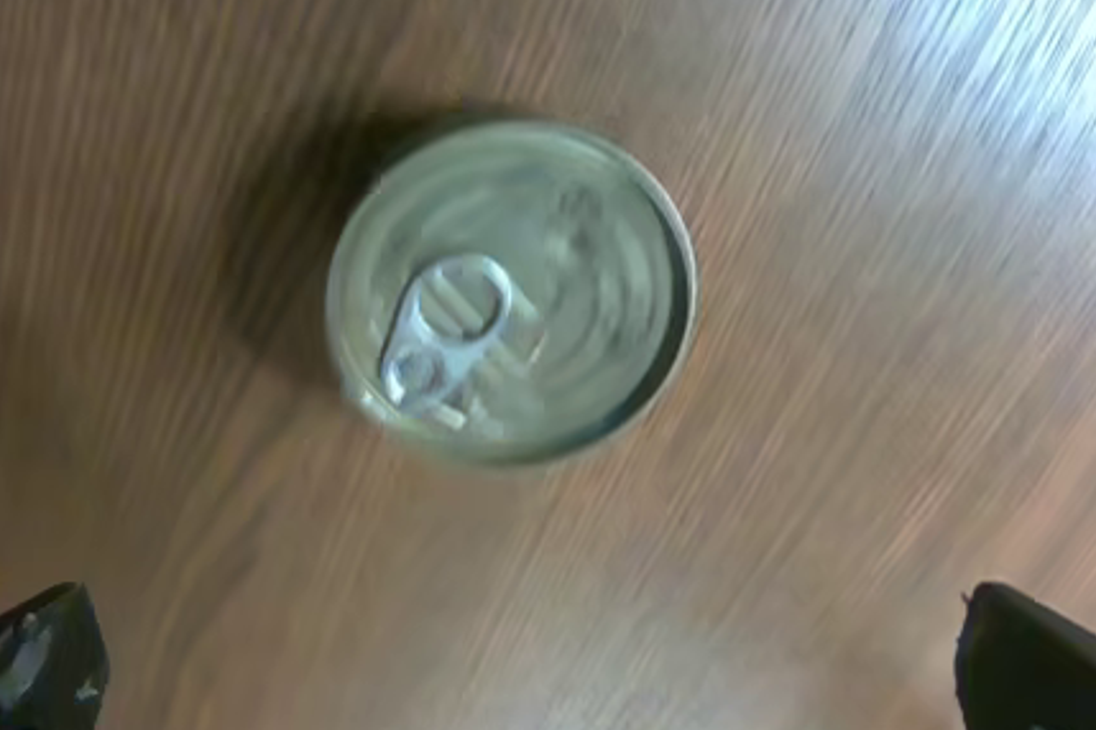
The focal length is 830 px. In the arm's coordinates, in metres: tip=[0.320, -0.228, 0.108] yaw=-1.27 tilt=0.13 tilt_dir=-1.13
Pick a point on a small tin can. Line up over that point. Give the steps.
Small tin can: pixel (512, 276)
Spot straight below the gripper: (485, 327)
Gap right in the picture ~ 0.005 m
Gap up in the picture ~ 0.011 m
Picture right, in the arm's axes = (cos(yaw), sin(yaw)) = (cos(-1.27), sin(-1.27)) = (0.296, -0.955)
Picture up, in the arm's axes = (-sin(yaw), cos(yaw)) = (0.955, 0.296)
Move = gap right * picture right + gap up * picture up = 0.005 * (0.296, -0.955) + 0.011 * (0.955, 0.296) = (0.012, -0.002) m
New position = tip + move = (0.320, -0.228) + (0.012, -0.002) = (0.332, -0.230) m
Length of the move = sqrt(0.012**2 + (-0.002)**2) = 0.012 m
Already lined up (within 0.02 m)? 0.012 < 0.02, so yes
